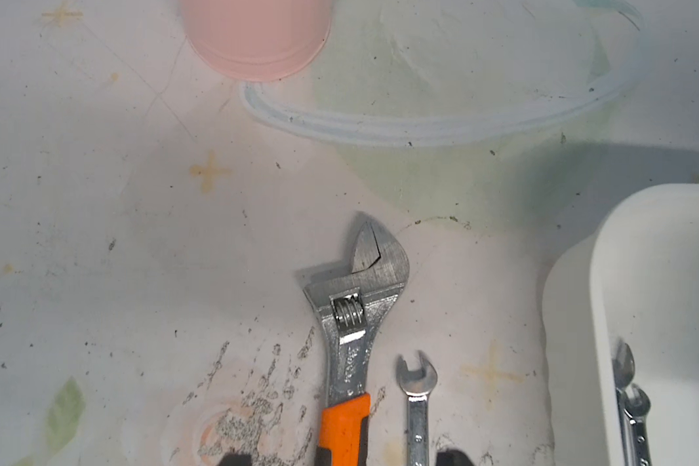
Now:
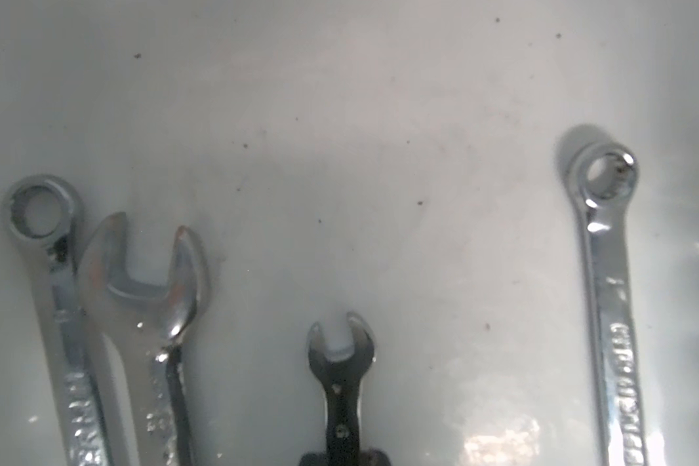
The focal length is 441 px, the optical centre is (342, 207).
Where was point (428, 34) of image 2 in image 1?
[694, 285]
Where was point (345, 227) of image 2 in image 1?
[667, 351]
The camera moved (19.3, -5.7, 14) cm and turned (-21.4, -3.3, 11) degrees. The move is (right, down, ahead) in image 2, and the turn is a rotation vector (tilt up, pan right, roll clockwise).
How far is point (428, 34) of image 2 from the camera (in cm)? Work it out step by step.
Match in image 1: (694, 285)
Lens distortion: small, but non-square pixels can throw off triangulation
Estimated depth ~ 9.1 cm
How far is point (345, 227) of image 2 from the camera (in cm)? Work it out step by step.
Match in image 1: (667, 351)
Lens distortion: small, but non-square pixels can throw off triangulation
Estimated depth ~ 9.4 cm
